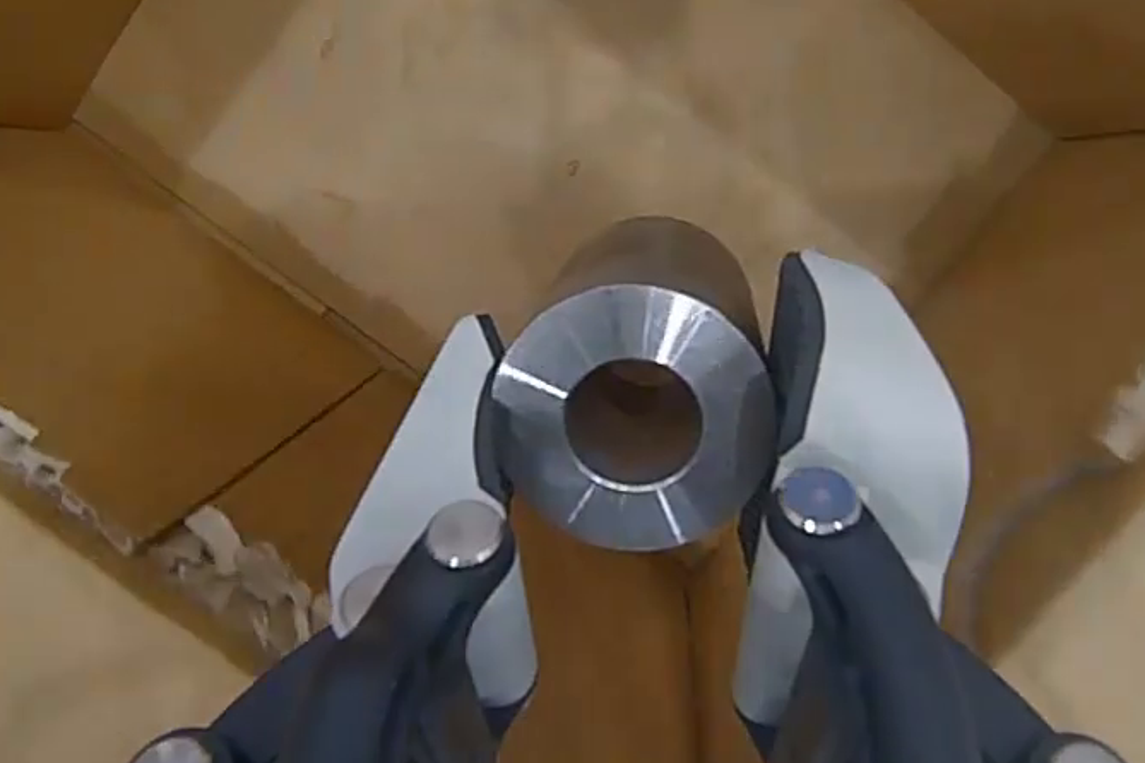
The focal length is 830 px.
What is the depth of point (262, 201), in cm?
30.2
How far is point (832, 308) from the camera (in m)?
0.105
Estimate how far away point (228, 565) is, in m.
0.174
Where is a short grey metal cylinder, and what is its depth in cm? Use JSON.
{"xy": [634, 396], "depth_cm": 11.5}
